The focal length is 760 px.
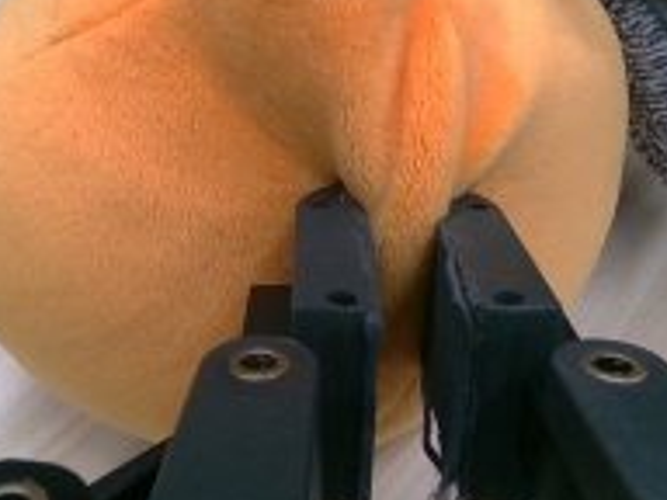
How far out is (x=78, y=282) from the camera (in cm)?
10.6

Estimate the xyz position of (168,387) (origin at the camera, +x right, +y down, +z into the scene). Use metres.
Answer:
(-0.025, 0.021, 0.115)

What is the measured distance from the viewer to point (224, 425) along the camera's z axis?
6.4cm

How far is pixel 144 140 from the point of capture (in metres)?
0.099

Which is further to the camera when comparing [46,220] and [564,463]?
[46,220]

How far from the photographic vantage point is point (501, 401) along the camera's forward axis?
79 millimetres

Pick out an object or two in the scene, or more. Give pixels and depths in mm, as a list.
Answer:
- orange plush toy (286, 105): 95 mm

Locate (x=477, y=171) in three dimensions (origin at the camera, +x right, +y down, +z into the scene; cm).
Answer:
(1.9, -1.0, 10.0)

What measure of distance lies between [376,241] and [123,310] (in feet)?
0.126

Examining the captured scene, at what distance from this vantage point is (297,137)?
97 millimetres

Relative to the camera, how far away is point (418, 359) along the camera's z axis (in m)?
0.102

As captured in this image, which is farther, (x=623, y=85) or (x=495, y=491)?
(x=623, y=85)

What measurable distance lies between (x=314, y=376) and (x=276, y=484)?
14 mm

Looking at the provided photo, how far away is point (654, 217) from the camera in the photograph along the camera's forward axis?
0.748ft

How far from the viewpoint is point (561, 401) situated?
70 millimetres

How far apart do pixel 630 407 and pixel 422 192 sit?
0.038 m

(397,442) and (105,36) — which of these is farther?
(397,442)

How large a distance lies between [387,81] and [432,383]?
0.038 metres
